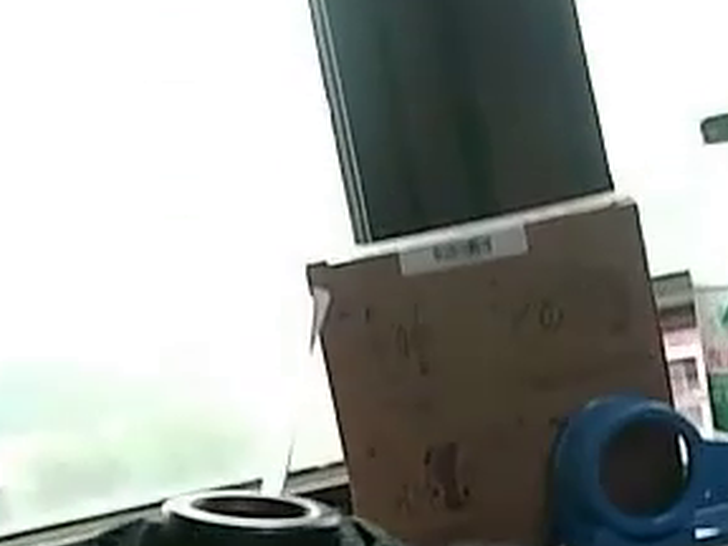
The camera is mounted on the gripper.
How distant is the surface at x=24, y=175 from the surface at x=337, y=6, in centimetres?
30.0

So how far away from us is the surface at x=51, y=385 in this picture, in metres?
0.953

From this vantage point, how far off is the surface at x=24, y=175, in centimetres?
97.0

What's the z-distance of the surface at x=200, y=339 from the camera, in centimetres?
97.5

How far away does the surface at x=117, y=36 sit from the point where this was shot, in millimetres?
995

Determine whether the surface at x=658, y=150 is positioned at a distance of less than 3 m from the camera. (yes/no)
yes

